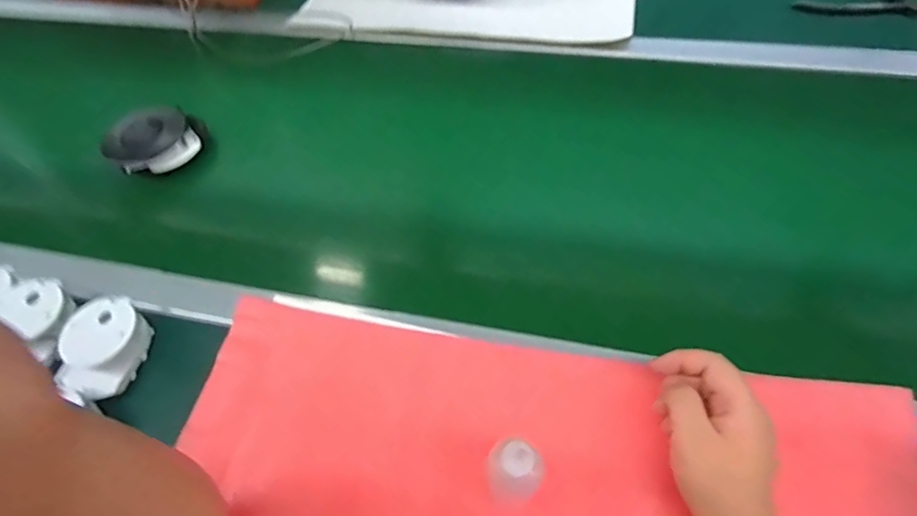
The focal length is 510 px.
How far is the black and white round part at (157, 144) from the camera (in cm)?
59.5
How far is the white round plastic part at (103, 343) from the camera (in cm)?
45.2
